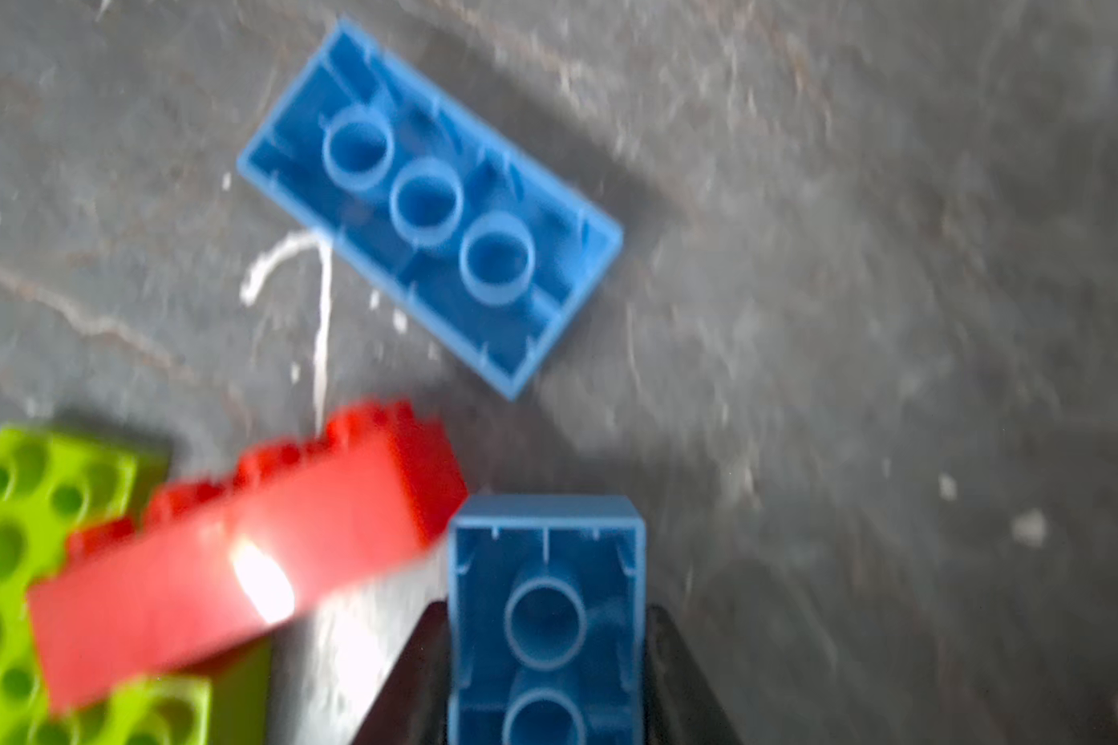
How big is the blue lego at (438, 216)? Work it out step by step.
True size ≈ 6.5 cm
Edge pixels: (283, 98), (572, 317)
Size in pixels = √((572 − 283)² + (317 − 98)²) = 363 px
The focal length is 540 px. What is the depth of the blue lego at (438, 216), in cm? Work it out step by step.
Distance = focal length × true size ÷ size in pixels = 540 × 6.5 ÷ 363 = 9.7 cm
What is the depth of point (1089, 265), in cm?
10.7
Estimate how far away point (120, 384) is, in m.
0.120
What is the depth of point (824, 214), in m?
0.112
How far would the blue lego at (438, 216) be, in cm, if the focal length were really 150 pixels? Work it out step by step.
Distance = focal length × true size ÷ size in pixels = 150 × 6.5 ÷ 363 = 2.7 cm
